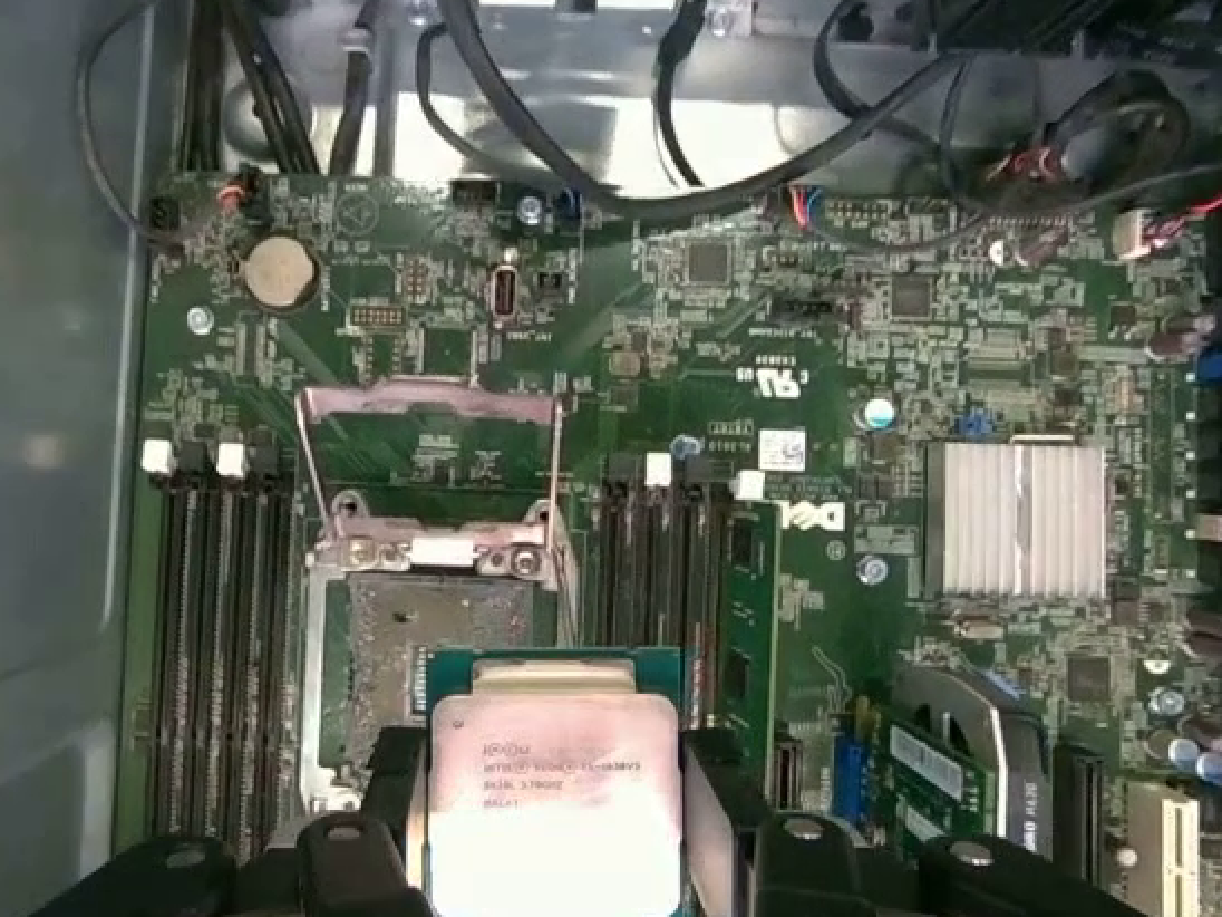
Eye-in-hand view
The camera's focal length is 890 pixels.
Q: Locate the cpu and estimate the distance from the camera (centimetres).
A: (547, 824), 15.3 centimetres
